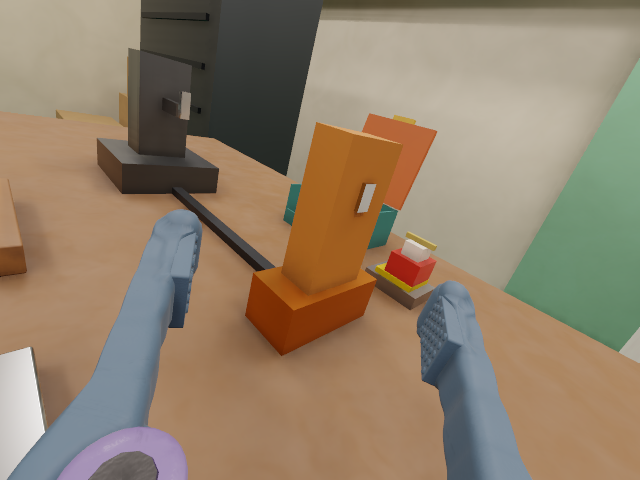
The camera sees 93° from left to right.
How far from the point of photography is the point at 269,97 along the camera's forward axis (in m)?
1.48

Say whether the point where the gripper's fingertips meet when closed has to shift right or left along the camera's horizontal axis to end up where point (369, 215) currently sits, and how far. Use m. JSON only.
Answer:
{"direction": "right", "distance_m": 0.046}

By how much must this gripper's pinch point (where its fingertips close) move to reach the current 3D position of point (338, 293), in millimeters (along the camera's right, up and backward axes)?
(18, -35, -150)

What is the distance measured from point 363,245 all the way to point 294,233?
0.07 metres

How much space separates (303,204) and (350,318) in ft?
0.47

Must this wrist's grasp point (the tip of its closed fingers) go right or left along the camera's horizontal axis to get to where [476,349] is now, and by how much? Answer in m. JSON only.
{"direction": "right", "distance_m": 0.054}

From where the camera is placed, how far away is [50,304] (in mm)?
252

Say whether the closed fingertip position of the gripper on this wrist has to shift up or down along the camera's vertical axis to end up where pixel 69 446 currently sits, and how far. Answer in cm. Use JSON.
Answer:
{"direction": "down", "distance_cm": 1.8}

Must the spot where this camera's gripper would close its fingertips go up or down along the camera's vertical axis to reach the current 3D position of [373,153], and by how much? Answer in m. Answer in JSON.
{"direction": "up", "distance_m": 0.083}

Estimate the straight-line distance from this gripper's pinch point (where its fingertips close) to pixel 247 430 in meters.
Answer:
0.14

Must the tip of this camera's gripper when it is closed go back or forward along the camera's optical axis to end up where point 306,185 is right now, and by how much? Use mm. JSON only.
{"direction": "forward", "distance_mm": 119}

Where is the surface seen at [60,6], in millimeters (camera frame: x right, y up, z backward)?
(-2353, 2117, -2751)

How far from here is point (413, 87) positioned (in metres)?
2.26

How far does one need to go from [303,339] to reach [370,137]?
0.18 metres

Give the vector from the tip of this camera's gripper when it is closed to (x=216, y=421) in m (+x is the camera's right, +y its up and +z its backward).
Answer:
(-0.067, -0.105, -0.065)

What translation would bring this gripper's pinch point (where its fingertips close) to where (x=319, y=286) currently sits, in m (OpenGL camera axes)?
(0.000, -0.027, -0.140)

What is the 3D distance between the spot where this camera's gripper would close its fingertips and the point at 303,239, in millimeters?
131

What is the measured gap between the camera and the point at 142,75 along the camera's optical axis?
1.579ft

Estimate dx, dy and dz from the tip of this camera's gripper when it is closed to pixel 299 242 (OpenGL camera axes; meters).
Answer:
(-0.017, 0.013, -0.133)

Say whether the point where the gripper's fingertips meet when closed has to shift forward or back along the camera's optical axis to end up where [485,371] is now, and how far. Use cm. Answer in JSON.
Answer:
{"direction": "back", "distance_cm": 4.1}
